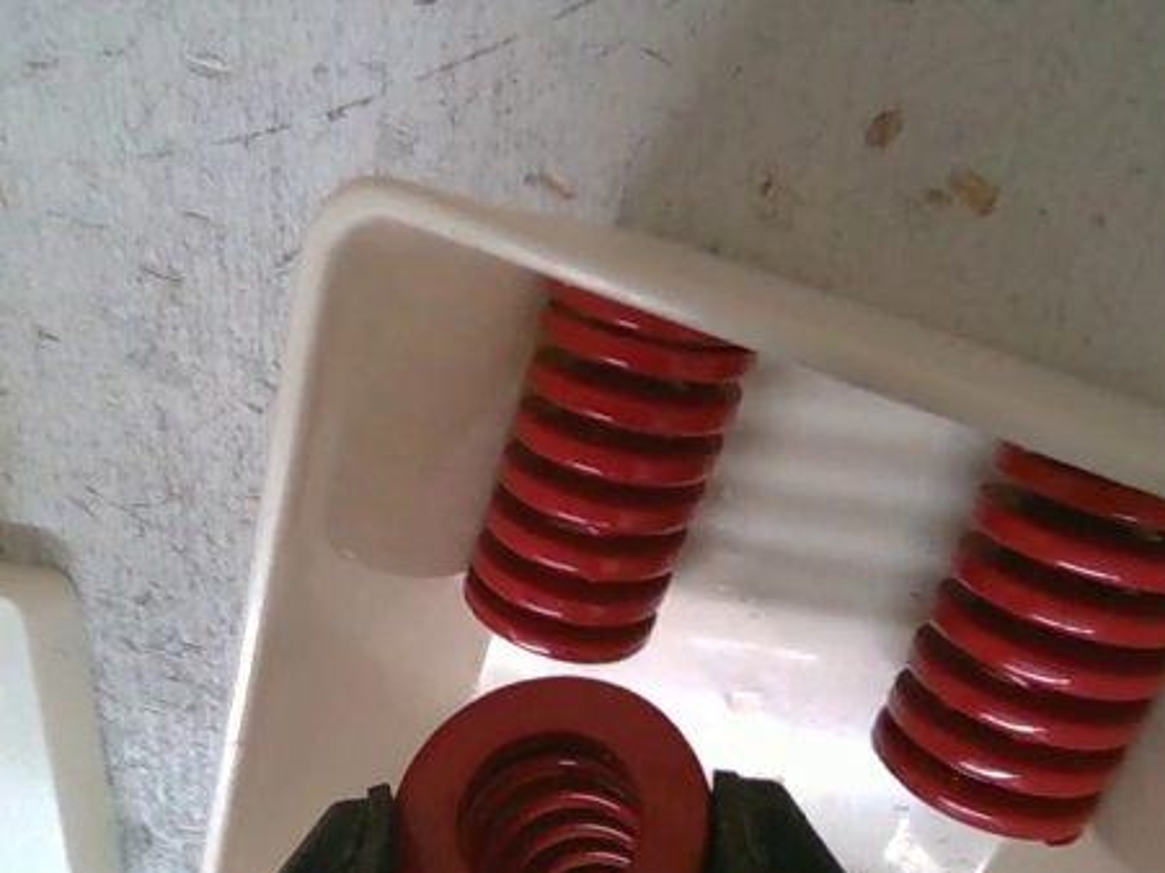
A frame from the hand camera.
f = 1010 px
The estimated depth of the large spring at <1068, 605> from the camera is 0.119 meters.
